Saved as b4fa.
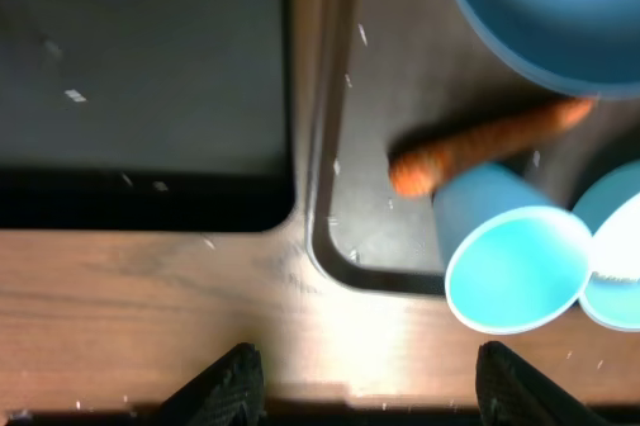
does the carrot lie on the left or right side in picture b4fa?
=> Right.
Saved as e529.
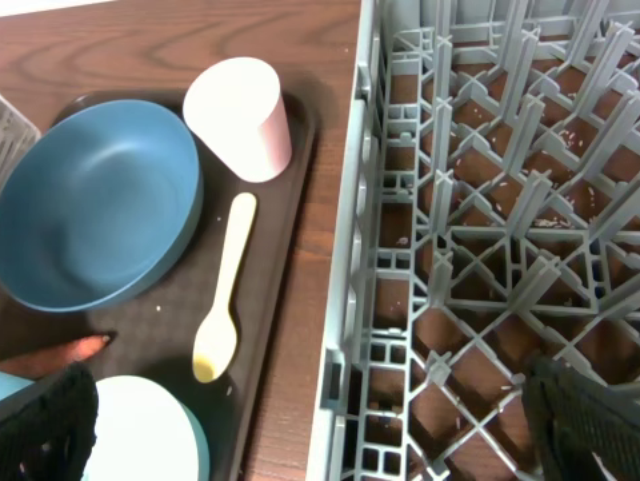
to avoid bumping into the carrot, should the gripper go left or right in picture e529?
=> Right.
